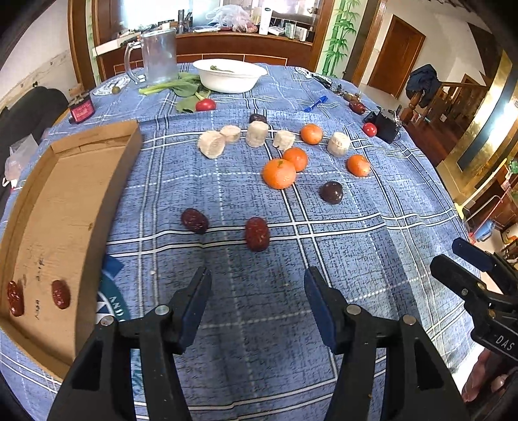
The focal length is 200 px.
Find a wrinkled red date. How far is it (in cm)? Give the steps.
Location: (256, 228)
Opposite edges: (257, 217), (257, 251)
Span in the image = 251 − 217 = 34 px
Physical span ≈ 3.1 cm
Distance = focal length × physical span ÷ span in the image = 200 × 3.1 ÷ 34 = 18.2 cm
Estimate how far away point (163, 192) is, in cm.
19.8
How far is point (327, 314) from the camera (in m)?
0.074
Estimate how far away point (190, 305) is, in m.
0.079
